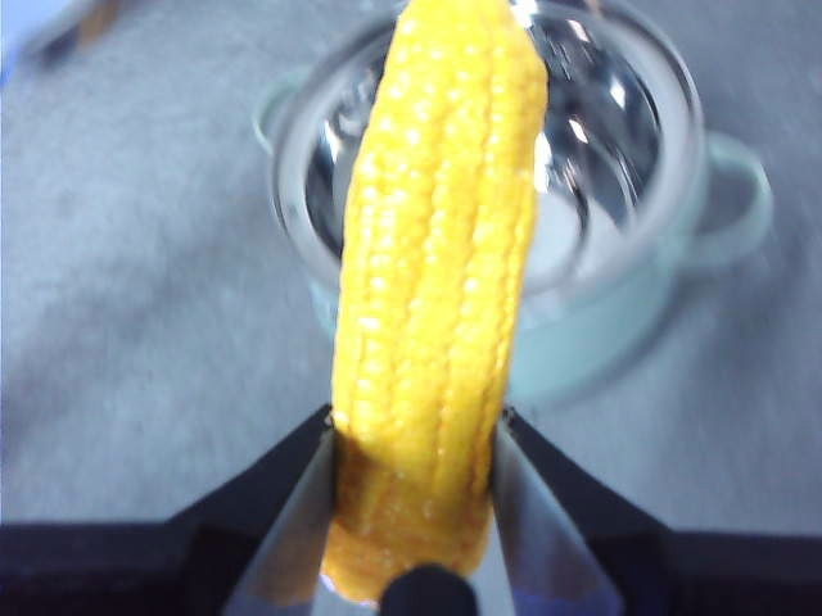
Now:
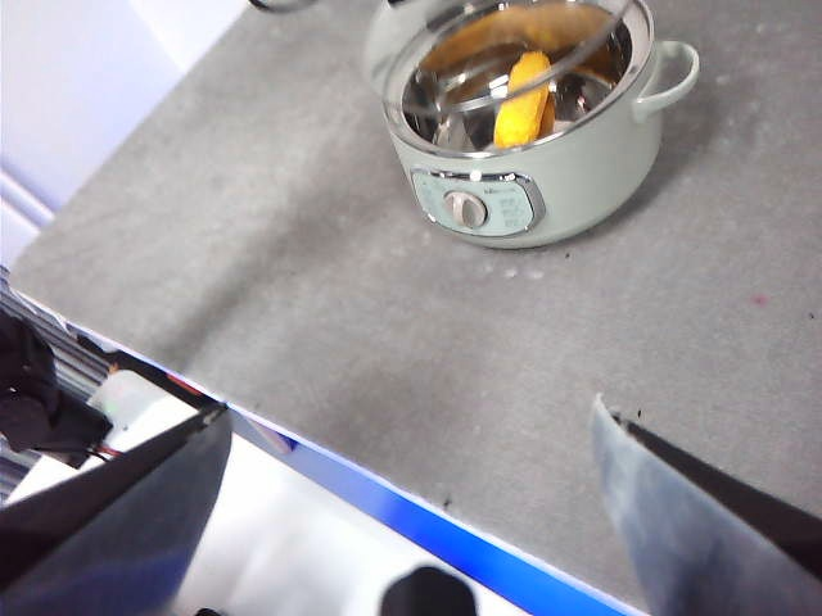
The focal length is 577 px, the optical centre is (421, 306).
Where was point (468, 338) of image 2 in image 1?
hidden
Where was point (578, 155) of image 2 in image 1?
[569, 329]
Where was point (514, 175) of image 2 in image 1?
hidden
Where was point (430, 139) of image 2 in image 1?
hidden
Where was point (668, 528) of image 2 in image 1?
on the gripper
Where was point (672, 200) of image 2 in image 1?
[685, 348]
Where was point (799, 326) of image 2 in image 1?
out of view
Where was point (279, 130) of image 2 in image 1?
[155, 133]
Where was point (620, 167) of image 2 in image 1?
[626, 326]
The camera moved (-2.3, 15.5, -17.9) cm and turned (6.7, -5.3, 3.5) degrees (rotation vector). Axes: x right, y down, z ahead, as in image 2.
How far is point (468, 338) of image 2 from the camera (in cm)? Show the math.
Same point in image 1: hidden, so can't triangulate
Depth: about 52.5 cm
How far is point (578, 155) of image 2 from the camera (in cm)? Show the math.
Same point in image 1: (569, 329)
Lens distortion: small
With the camera's turn undone = (569, 329) rotated by (-6.7, 5.3, -3.5) degrees = (633, 388)
Disparity in y = 388 - 155 = 233 px
Pixels from centre = 388 - 306 = 82 px
Depth = (focal length * move down - pixels from centre * move ahead) / disparity = (577 * 15.5 - 82 * (-17.9)) / 233 = (8943.5 - (-1467.8)) / 233 = 10411.3 / 233 = 44.7 cm
